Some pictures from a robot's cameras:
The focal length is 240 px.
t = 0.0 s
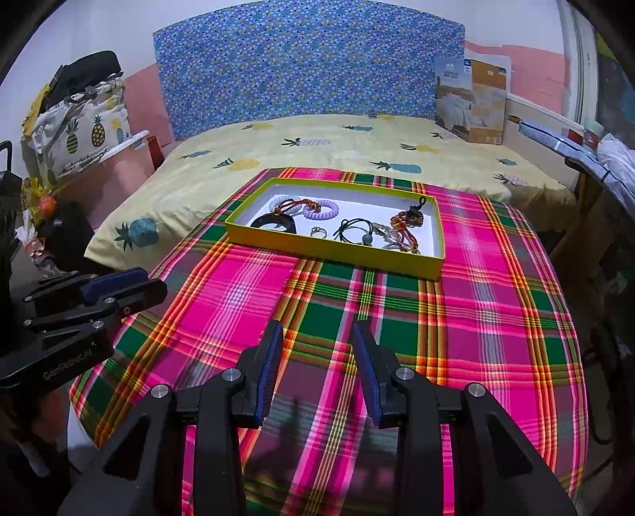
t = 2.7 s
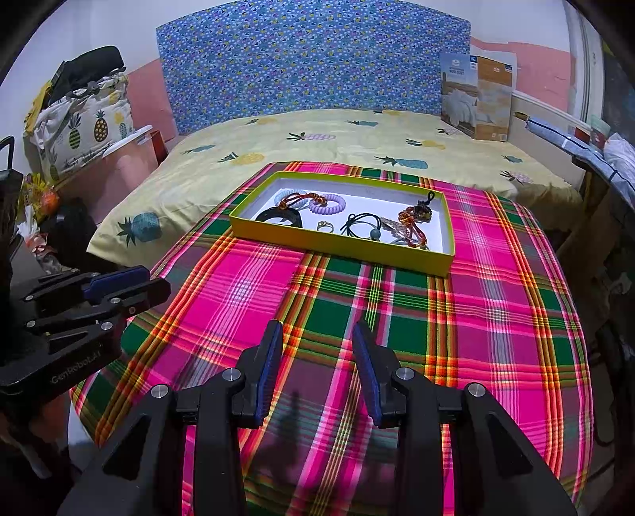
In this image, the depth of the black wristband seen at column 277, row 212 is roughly 33.8 centimetres.
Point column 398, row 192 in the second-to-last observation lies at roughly 35.4 centimetres from the camera.
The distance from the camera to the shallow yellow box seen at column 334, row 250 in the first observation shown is 27.6 centimetres.
